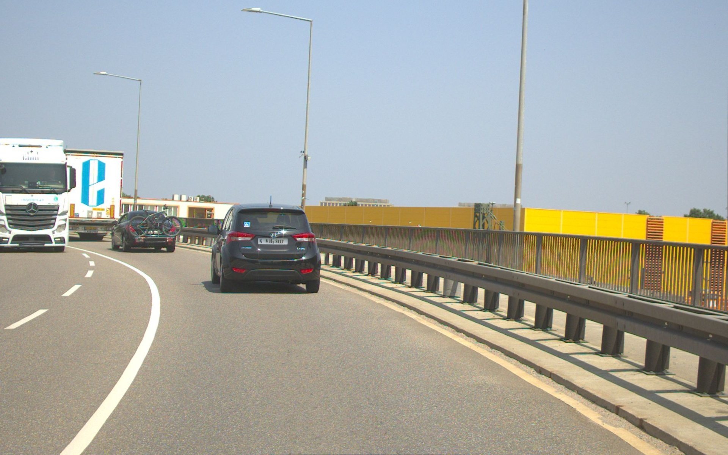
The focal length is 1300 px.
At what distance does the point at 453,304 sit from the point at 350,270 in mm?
9289

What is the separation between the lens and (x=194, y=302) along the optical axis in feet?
65.4

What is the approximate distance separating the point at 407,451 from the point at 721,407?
2720 millimetres

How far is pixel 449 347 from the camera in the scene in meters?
14.1

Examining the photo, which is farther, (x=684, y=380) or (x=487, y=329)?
(x=487, y=329)

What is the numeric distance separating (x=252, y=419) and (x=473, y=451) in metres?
1.86

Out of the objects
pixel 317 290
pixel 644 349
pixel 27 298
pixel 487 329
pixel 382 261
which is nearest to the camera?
pixel 644 349

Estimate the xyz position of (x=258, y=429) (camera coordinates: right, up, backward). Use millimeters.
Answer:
(-697, -1384, -8757)

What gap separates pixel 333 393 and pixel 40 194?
3463 cm

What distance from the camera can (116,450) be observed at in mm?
8045

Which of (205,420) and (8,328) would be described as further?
(8,328)

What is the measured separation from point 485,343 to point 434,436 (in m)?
5.94

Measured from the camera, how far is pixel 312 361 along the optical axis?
41.0ft

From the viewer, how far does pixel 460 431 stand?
8.87 metres

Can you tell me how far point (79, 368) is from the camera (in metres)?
11.9

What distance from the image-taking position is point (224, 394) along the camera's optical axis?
1048 centimetres

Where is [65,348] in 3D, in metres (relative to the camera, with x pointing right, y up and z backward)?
(-3.08, -1.29, -13.49)

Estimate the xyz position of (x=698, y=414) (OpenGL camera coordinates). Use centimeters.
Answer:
(236, -134, -909)

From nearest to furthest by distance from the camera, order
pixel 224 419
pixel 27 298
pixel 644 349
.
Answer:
pixel 224 419 → pixel 644 349 → pixel 27 298

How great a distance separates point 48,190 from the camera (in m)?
43.5

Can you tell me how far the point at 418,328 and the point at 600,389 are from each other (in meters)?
5.64

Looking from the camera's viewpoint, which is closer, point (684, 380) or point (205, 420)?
point (205, 420)

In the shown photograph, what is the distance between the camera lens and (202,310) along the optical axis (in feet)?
60.0
